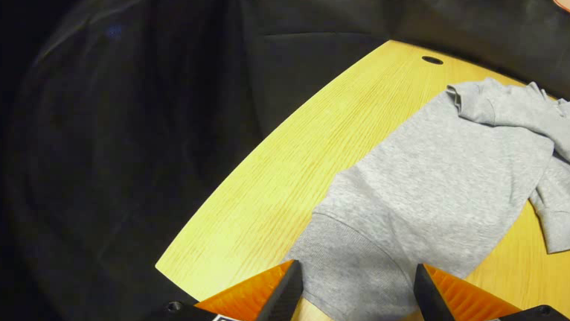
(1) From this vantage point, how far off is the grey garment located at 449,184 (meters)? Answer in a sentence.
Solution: The camera is separated from the grey garment located at 449,184 by 0.174 m.
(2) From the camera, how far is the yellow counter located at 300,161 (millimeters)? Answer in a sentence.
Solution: The camera sees the yellow counter located at 300,161 at a depth of 221 mm.
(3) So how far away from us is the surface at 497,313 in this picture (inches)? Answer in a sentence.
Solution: Looking through the camera, the surface at 497,313 is about 2.0 in away.
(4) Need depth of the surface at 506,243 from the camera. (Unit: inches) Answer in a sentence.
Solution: In this image, the depth of the surface at 506,243 is roughly 4.7 in.
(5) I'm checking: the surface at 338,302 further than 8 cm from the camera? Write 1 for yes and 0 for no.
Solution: 1
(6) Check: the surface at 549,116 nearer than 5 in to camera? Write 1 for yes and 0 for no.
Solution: 0
